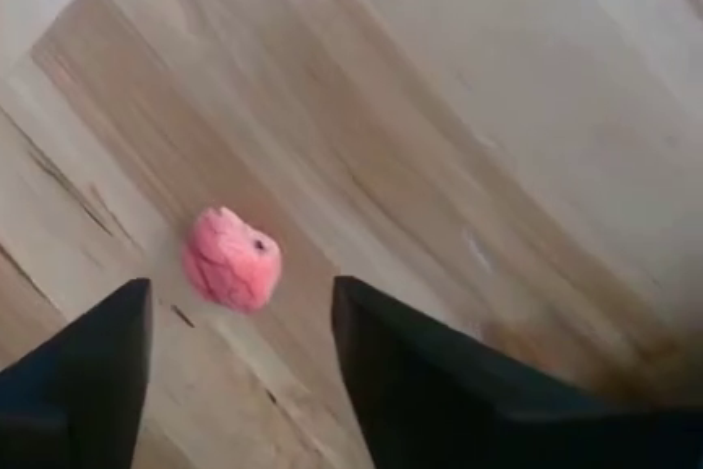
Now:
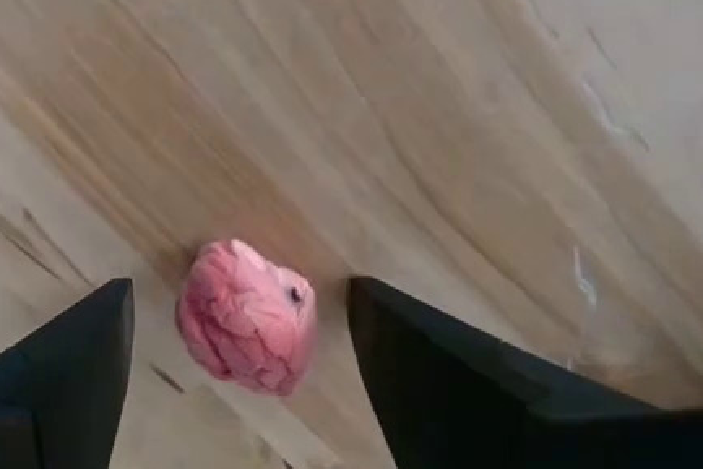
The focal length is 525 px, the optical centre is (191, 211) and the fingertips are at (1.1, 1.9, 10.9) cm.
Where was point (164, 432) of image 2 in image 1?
[180, 362]
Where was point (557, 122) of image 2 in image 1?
[443, 134]
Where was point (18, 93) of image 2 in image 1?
[95, 112]
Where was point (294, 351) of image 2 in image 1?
[254, 278]
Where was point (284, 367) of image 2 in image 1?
[247, 288]
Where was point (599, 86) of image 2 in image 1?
[467, 110]
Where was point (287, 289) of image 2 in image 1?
[253, 239]
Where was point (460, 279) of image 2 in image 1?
[385, 246]
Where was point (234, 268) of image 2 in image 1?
[218, 222]
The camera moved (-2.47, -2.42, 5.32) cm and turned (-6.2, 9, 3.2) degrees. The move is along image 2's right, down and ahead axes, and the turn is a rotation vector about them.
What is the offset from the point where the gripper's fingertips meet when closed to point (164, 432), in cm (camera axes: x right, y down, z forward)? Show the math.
Same point in image 1: (180, 362)
Lens distortion: small
Corrected for the turn = (180, 362) rotated by (6.2, -9, -3.2) degrees = (105, 306)
Disparity in y = 306 - 432 = -126 px
Pixels from centre = 306 - 211 = 95 px
Depth = (focal length * move down - pixels from centre * move ahead) / disparity = (525 * (-2.42) - 95 * 5.32) / (-126) = (-1270.5 - 505.4) / (-126) = -1775.9 / (-126) = 14.1 cm
Right of the camera = (x - centre x) * depth / focal length = (164 - 191) * 14.1 / 525 = -0.7 cm
Down from the camera = (y - centre y) * depth / focal length = (432 - 211) * 14.1 / 525 = 5.9 cm
Offset = (right, down, depth) - fingertips = (-0.7, 5.9, 14.1) - (1.1, 1.9, 10.9) = (-1.8, 4.0, 3.2) cm
Between the fingers? no
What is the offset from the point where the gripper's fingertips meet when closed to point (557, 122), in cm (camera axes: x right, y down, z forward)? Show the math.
Same point in image 1: (443, 134)
Lens distortion: small
Corrected for the turn = (443, 134) rotated by (6.2, -9, -3.2) degrees = (346, 70)
Disparity in x = 346 - 557 = -211 px
Pixels from centre = 346 - 191 = 155 px
Depth = (focal length * move right - pixels from centre * move ahead) / disparity = (525 * (-2.47) - 155 * 5.32) / (-211) = (-1296.75 - 824.6) / (-211) = -2121.35 / (-211) = 10.1 cm
Right of the camera = (x - centre x) * depth / focal length = (557 - 191) * 10.1 / 525 = 7.0 cm
Down from the camera = (y - centre y) * depth / focal length = (122 - 211) * 10.1 / 525 = -1.7 cm
Offset = (right, down, depth) - fingertips = (7.0, -1.7, 10.1) - (1.1, 1.9, 10.9) = (5.9, -3.6, -0.8) cm
Between the fingers? no
